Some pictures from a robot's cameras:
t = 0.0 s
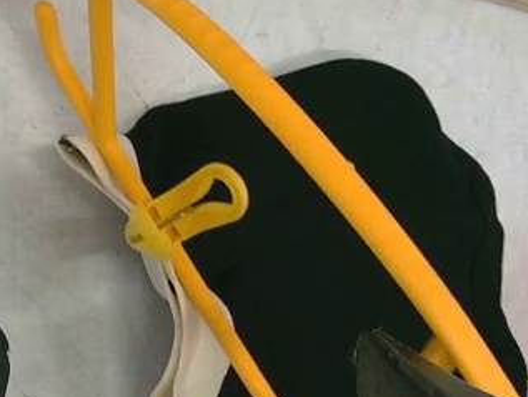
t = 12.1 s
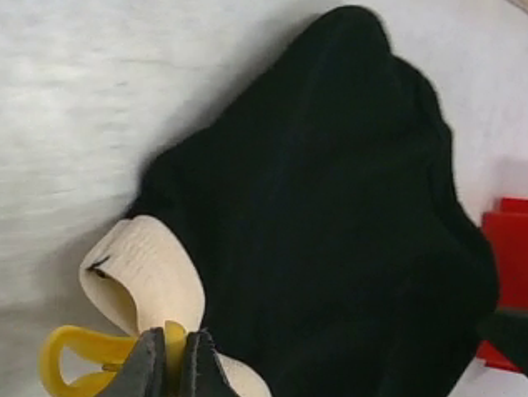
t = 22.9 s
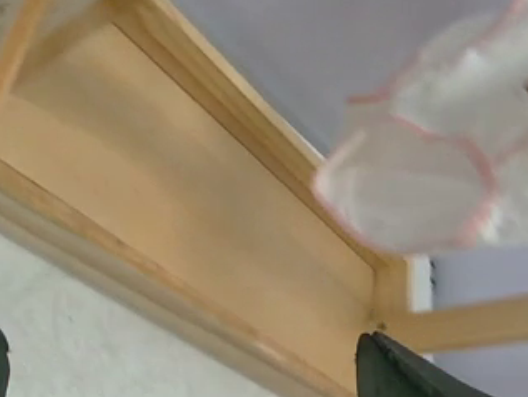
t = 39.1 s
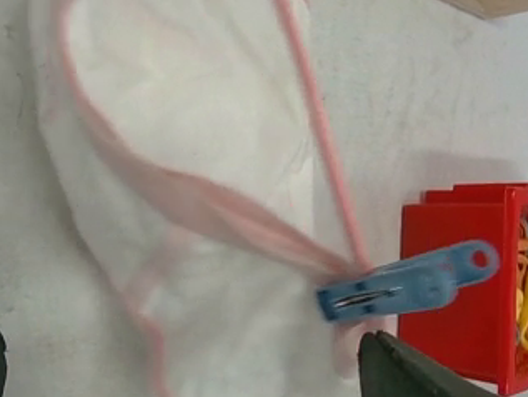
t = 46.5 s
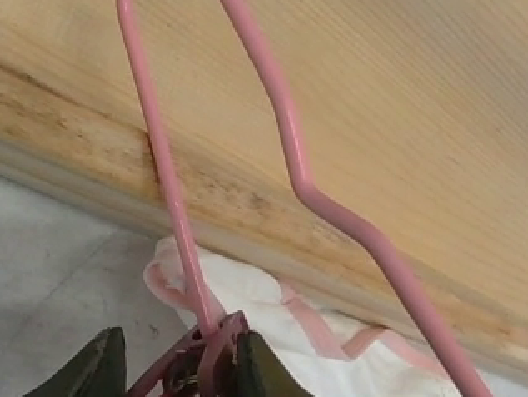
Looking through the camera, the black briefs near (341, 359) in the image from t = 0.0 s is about 309 mm away.
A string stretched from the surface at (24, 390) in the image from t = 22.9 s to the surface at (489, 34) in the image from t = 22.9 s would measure 396 mm.
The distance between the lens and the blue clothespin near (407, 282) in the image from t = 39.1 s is 190 mm.
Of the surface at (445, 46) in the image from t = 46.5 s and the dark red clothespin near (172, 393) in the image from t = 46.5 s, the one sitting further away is the surface at (445, 46) in the image from t = 46.5 s.
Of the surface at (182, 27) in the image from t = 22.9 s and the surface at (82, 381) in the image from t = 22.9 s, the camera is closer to the surface at (82, 381) in the image from t = 22.9 s.
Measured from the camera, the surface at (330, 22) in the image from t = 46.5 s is 275 mm away.
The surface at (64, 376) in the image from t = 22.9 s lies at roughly 427 mm from the camera.
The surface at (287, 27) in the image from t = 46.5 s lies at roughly 259 mm from the camera.
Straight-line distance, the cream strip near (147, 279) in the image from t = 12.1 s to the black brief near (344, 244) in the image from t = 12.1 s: 130 mm.
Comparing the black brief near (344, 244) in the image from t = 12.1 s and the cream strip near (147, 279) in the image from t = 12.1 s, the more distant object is the black brief.
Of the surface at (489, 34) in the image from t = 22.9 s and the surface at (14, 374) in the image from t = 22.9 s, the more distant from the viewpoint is the surface at (489, 34) in the image from t = 22.9 s.
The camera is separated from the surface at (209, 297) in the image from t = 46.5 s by 154 mm.
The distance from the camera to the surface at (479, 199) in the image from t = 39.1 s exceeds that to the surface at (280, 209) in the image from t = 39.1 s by 55 mm.
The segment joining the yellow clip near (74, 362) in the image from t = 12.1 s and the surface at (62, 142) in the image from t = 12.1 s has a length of 65 mm.
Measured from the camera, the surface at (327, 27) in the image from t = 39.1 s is 382 mm away.
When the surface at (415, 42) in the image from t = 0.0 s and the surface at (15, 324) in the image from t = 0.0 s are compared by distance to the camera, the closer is the surface at (15, 324) in the image from t = 0.0 s.
